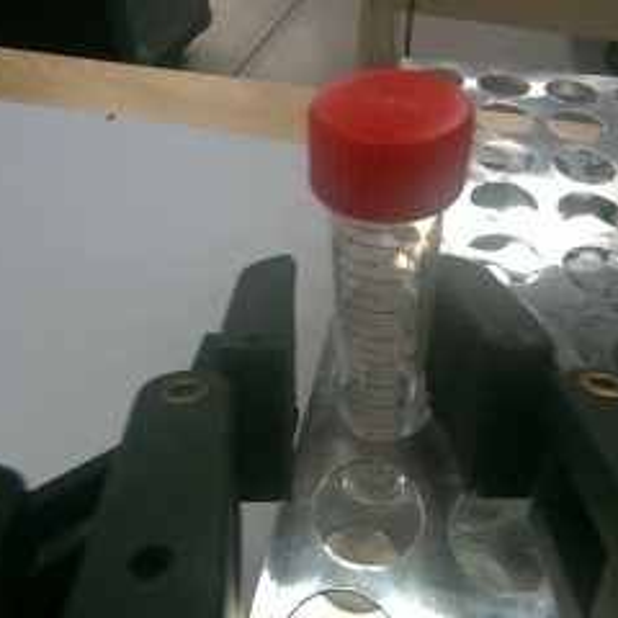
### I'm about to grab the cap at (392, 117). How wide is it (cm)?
1.7 centimetres

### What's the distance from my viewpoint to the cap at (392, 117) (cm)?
5.8 centimetres

